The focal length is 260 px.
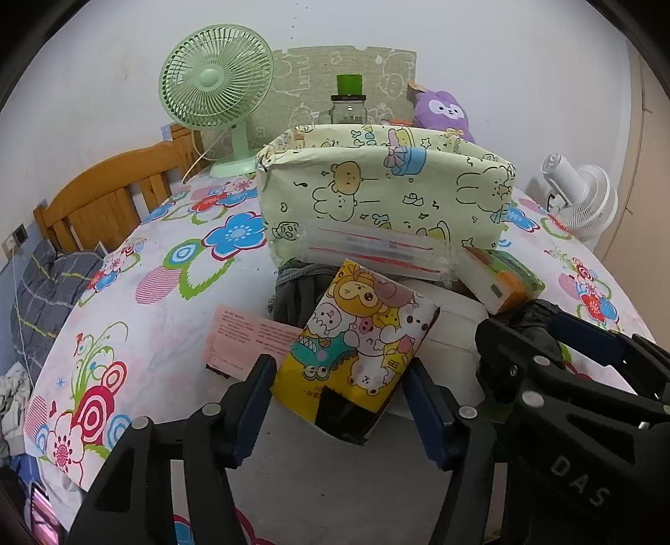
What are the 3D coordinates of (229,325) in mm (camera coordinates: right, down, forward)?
(-65, 19, 143)

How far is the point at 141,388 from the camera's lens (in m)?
0.13

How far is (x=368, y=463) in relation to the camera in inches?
4.17

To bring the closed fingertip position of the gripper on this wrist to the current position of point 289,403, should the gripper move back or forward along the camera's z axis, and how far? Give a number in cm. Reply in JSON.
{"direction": "back", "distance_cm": 2.8}

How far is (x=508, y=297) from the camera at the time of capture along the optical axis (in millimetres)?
135

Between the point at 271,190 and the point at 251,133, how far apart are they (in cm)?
53.9

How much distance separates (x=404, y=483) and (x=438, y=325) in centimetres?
8.5

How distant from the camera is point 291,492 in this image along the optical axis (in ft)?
0.31

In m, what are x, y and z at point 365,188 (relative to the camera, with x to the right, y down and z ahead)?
(0.018, -0.070, 0.162)

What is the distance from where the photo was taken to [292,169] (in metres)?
0.15

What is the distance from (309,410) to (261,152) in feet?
0.51

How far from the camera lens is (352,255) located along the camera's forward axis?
146 millimetres

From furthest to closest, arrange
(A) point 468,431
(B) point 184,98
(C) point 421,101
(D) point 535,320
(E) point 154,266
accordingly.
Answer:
(C) point 421,101 > (B) point 184,98 > (E) point 154,266 > (D) point 535,320 > (A) point 468,431

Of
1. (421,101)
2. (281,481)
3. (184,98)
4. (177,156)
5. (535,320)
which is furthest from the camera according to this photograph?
(177,156)

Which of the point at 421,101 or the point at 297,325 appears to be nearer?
the point at 297,325

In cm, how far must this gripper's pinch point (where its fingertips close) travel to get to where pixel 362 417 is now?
3.7

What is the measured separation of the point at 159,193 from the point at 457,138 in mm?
749

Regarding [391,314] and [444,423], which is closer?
[444,423]

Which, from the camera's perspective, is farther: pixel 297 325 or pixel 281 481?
pixel 297 325

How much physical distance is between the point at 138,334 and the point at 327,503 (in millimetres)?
188

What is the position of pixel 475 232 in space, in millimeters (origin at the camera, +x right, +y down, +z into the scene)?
(113, -49, 185)

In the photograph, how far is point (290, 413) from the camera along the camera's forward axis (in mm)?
127

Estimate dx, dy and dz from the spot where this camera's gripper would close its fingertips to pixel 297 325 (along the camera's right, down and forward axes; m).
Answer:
(-0.023, -0.017, 0.015)

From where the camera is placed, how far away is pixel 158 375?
0.14 meters

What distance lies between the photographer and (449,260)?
0.539 ft

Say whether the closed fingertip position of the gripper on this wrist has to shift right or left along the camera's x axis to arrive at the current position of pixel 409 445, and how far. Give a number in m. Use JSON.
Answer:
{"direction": "right", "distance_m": 0.036}

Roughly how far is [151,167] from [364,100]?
586 millimetres
